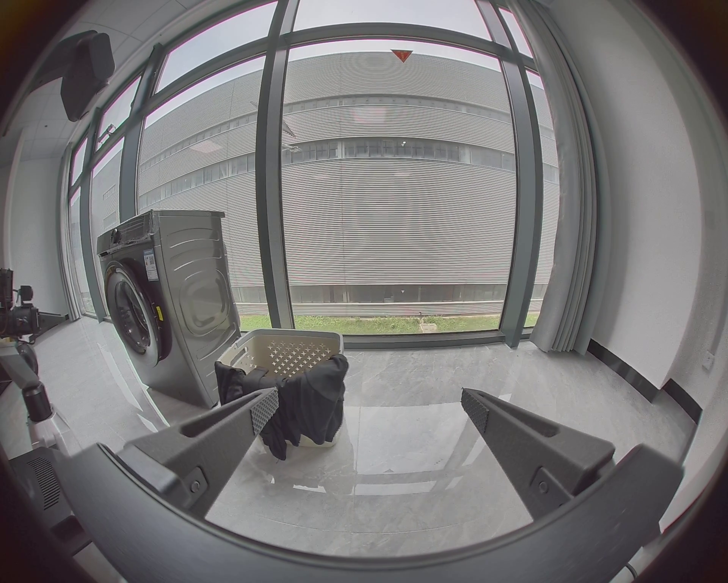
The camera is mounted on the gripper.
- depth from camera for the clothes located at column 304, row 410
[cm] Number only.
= 42.9
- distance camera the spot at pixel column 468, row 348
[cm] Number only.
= 113.6
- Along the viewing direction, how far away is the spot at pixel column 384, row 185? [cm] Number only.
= 97.9
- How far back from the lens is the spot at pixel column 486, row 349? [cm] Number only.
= 110.3
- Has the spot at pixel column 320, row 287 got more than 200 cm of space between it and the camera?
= No
